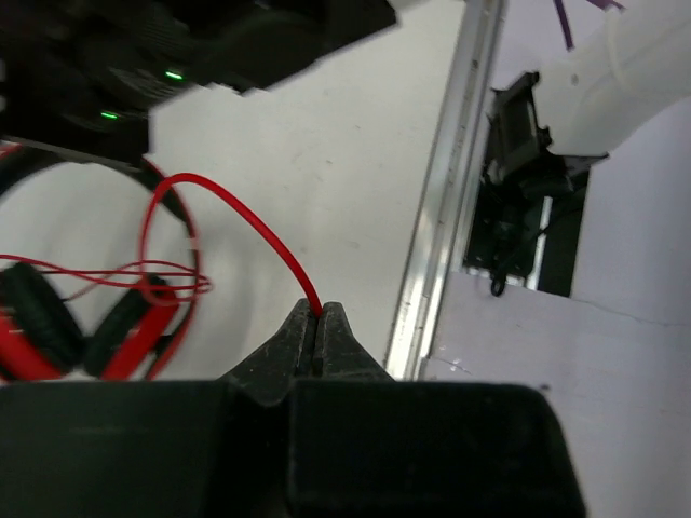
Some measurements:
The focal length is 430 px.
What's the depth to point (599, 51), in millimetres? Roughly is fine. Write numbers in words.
two hundred forty-seven millimetres
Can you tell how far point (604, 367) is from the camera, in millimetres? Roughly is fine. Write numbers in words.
four hundred fifteen millimetres
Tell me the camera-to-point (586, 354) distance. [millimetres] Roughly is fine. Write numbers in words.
four hundred seventeen millimetres
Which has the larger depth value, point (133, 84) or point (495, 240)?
point (495, 240)
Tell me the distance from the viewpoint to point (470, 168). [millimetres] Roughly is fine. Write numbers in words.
four hundred fifty-five millimetres
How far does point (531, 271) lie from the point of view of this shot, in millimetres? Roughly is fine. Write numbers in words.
four hundred thirty-five millimetres
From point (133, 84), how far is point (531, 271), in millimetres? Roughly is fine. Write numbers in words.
three hundred ninety-one millimetres
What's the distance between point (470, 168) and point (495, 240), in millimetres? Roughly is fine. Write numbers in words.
eighty-two millimetres
